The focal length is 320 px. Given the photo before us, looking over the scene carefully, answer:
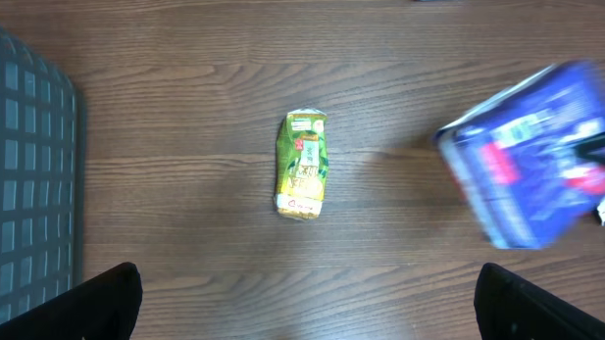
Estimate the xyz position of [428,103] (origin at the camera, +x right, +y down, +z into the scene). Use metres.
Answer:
(0.178, -0.094, 0.447)

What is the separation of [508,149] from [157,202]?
403 millimetres

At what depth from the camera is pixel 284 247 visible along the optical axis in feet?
1.41

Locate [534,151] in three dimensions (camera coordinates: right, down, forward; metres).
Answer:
(0.190, -0.015, 0.258)

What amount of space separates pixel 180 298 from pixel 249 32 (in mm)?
373

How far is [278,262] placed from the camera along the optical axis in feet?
1.41

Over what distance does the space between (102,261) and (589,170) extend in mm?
544

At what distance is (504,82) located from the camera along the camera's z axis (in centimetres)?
45.4

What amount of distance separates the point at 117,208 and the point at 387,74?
412 millimetres

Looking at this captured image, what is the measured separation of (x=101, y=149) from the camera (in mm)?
425

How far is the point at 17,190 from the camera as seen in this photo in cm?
30.1

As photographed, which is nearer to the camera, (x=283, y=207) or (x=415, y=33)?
(x=283, y=207)

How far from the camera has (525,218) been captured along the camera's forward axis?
0.873 feet

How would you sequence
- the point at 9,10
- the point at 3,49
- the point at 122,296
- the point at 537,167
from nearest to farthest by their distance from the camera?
the point at 122,296 → the point at 537,167 → the point at 3,49 → the point at 9,10

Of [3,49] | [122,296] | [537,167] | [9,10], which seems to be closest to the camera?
[122,296]

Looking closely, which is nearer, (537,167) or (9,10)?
(537,167)

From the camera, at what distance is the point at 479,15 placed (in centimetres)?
45.7

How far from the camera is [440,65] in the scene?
1.478ft

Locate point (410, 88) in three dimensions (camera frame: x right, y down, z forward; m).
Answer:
(0.152, -0.115, 0.447)

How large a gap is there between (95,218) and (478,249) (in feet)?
1.72

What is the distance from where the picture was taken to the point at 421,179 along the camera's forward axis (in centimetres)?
44.3

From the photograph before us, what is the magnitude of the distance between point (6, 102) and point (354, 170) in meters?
0.38
